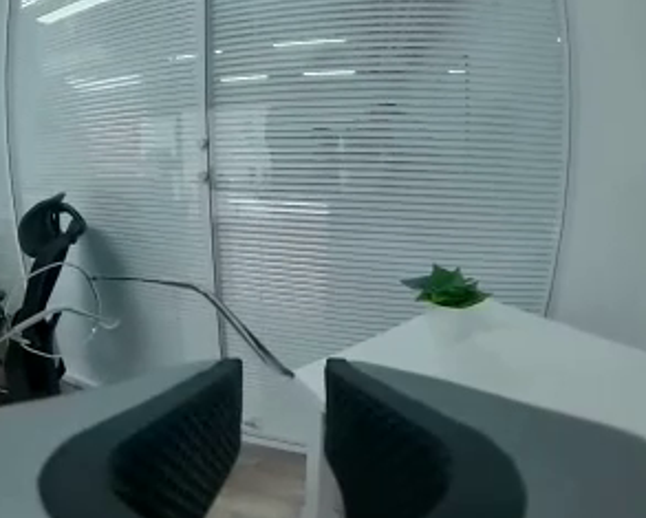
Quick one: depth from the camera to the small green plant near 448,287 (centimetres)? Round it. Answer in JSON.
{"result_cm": 71}

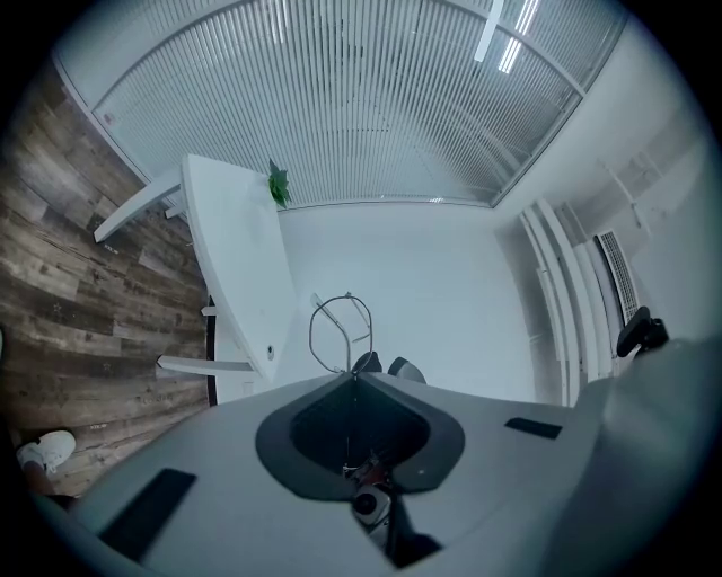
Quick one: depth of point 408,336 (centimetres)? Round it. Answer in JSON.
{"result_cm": 99}

